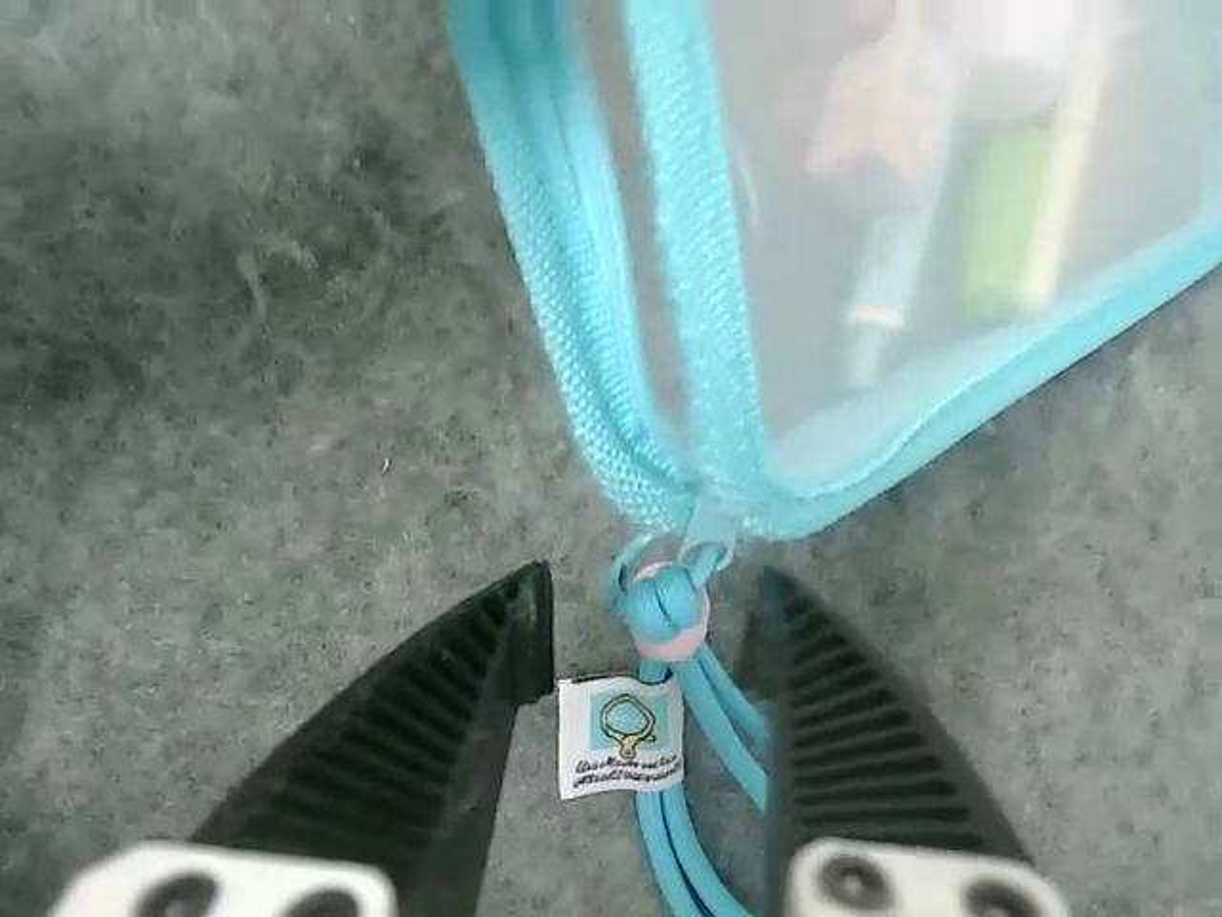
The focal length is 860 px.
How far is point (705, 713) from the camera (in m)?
0.196
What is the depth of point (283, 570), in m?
0.185
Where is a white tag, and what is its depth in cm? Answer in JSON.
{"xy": [621, 725], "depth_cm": 19.8}
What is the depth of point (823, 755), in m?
0.094
